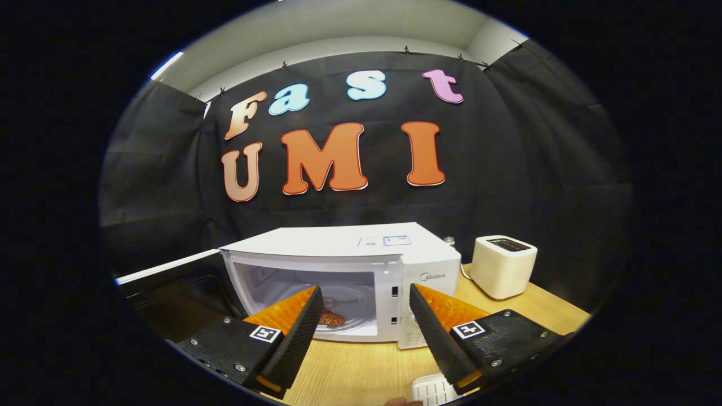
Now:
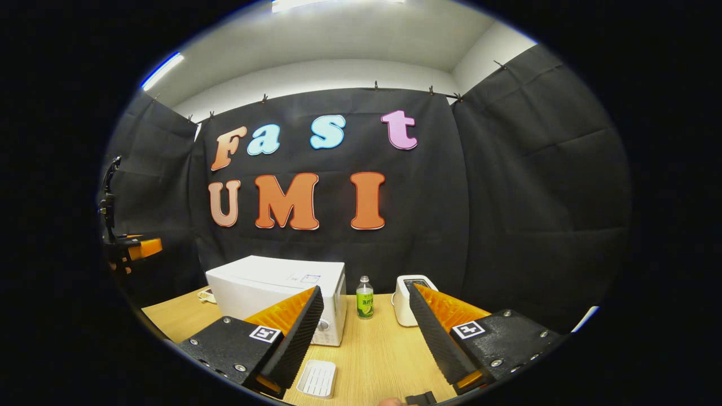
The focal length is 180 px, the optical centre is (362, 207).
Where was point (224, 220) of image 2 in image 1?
[241, 193]
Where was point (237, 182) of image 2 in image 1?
[257, 145]
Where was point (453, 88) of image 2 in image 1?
[477, 60]
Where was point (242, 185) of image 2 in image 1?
[264, 147]
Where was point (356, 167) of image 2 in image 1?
[406, 117]
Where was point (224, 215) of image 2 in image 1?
[241, 187]
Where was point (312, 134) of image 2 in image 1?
[349, 87]
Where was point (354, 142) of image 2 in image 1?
[398, 94]
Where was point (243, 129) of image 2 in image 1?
[263, 94]
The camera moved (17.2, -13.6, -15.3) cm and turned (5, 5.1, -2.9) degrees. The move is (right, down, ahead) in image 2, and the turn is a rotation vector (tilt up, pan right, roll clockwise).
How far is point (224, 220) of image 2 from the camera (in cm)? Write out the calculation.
In image 1: (241, 193)
Lens distortion: too large to triangulate
Estimated depth ≈ 81.6 cm
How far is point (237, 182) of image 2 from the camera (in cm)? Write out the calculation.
In image 1: (257, 145)
Lens distortion: too large to triangulate
Estimated depth ≈ 83.7 cm
